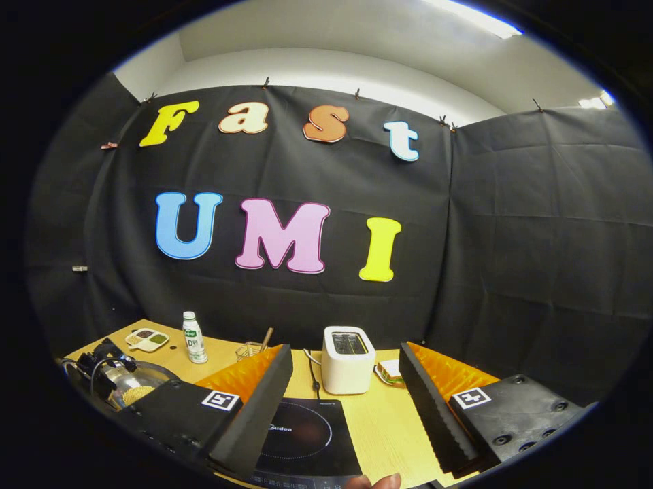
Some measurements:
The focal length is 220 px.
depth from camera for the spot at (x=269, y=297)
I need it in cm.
About 88.9 cm
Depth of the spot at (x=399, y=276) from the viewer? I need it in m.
About 0.992 m
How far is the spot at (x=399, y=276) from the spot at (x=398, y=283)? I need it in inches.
About 1.5 in
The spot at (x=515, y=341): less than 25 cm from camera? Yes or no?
No
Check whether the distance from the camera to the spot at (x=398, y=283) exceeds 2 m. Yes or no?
No
